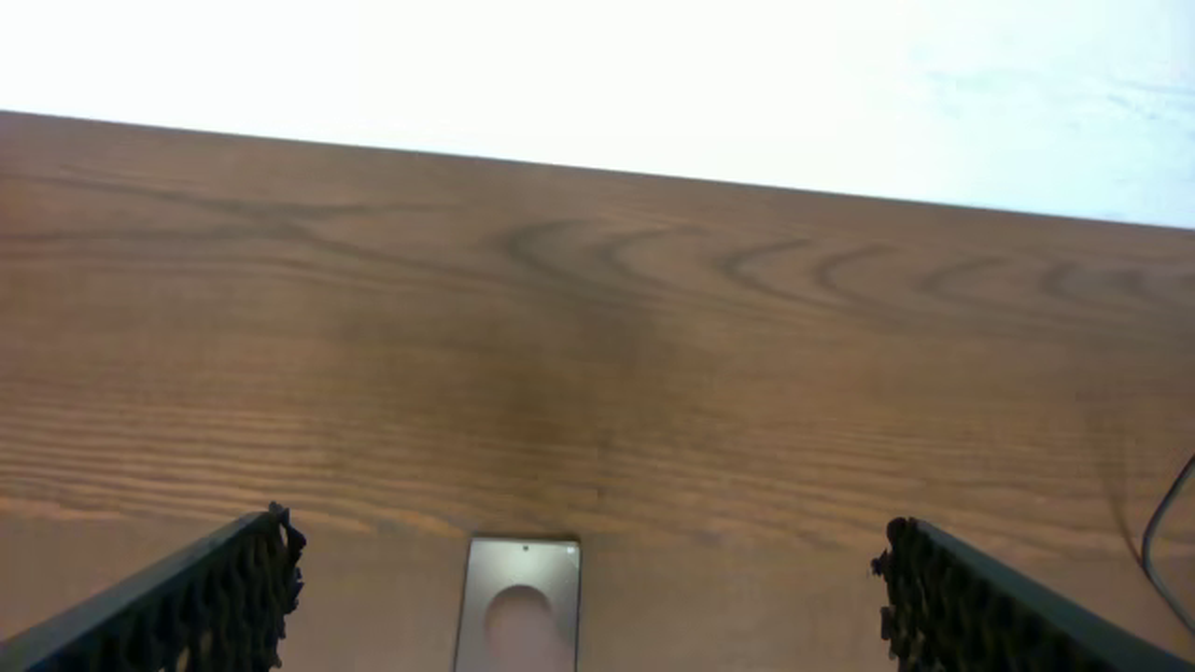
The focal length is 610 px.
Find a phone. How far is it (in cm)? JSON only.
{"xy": [520, 605], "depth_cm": 39.4}
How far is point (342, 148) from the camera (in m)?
0.565
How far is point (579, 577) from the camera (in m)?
0.408
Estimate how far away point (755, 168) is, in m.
0.580
